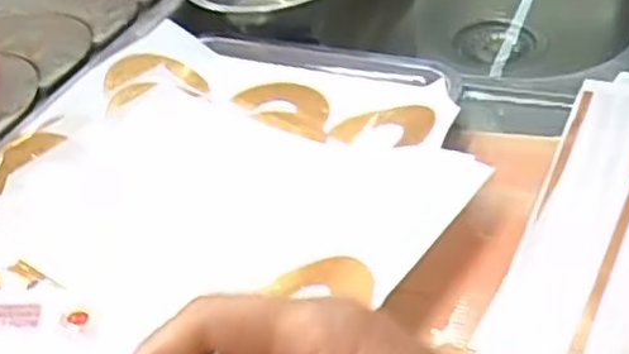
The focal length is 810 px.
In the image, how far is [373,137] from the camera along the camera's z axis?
58.2cm

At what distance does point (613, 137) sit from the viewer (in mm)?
532

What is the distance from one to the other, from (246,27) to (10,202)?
26.9cm

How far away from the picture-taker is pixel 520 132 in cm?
59.8

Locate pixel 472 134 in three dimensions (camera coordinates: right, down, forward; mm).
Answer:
(112, -31, 588)

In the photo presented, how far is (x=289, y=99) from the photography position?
2.107 ft

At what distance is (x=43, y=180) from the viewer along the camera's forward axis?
57.1cm

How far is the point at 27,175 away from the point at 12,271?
80 millimetres

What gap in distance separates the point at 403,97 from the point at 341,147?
0.238ft

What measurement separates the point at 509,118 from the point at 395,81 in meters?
0.090

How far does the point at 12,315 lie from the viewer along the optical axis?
40.8cm

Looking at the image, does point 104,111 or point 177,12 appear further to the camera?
point 177,12

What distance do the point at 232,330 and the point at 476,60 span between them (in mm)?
607

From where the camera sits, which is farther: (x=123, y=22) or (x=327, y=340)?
(x=123, y=22)

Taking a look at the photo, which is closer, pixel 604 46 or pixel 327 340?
pixel 327 340

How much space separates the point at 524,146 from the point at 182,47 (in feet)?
0.994

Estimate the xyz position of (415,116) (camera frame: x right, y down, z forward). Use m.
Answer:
(0.071, -0.043, 0.575)

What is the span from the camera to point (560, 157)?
0.530m

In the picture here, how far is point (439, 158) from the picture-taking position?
532 mm

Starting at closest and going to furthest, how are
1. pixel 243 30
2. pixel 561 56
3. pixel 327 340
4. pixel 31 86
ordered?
pixel 327 340, pixel 31 86, pixel 243 30, pixel 561 56

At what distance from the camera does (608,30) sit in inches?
31.96

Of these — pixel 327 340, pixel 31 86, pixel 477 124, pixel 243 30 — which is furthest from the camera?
pixel 243 30

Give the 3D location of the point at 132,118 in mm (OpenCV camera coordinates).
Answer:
(-144, -47, 635)
